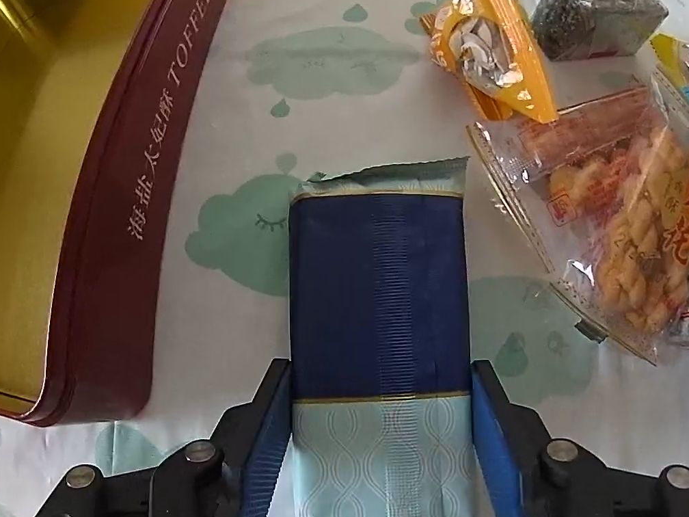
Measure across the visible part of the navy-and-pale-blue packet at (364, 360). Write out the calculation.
True size ≈ 4.9 cm
Endpoints: (291, 365), (469, 355)
Size in the image = √((469 - 291)² + (365 - 355)²) = 178 px
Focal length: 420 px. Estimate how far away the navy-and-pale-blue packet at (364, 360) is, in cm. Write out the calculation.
Depth = focal length · true size / size in the image = 420 · 4.9 / 178 = 11.6 cm
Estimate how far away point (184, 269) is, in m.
0.14
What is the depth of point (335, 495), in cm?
10.2
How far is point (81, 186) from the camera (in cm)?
8.8
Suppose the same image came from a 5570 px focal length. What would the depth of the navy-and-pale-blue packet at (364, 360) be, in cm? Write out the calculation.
Depth = focal length · true size / size in the image = 5570 · 4.9 / 178 = 153.3 cm
